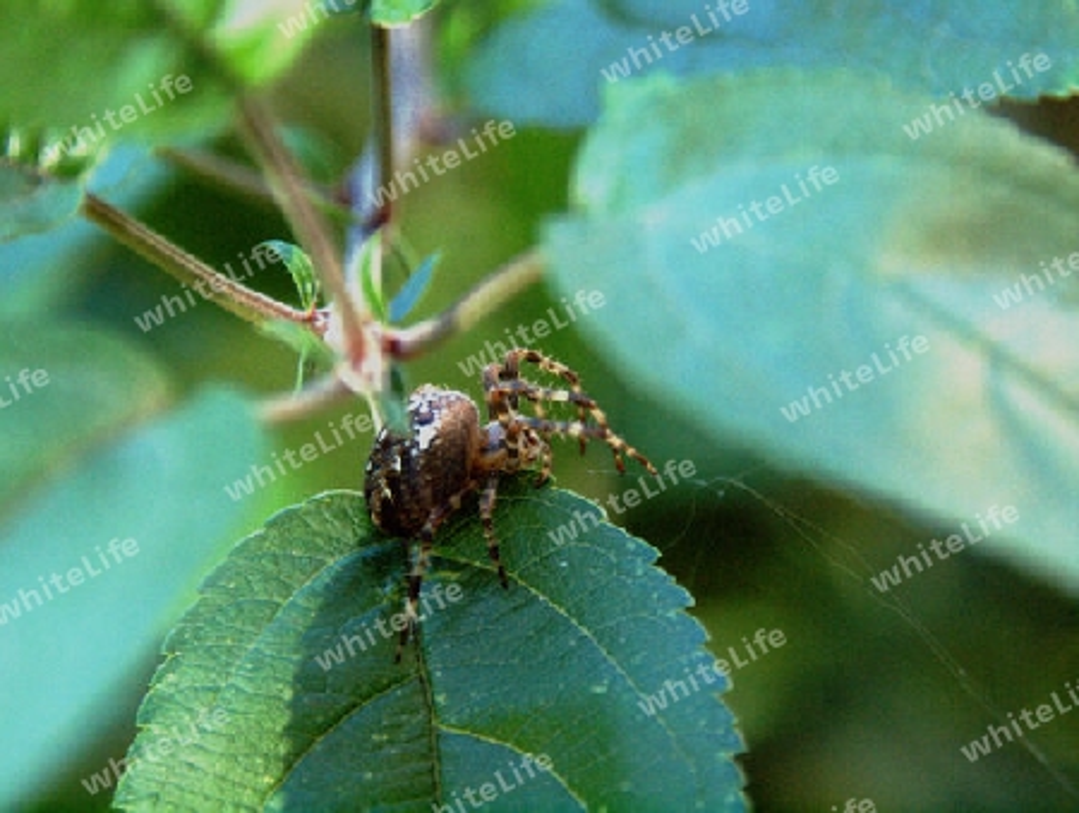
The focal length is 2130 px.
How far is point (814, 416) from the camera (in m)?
0.11
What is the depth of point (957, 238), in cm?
12.7
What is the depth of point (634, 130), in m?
0.14
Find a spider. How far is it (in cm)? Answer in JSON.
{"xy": [473, 456], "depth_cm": 17.3}
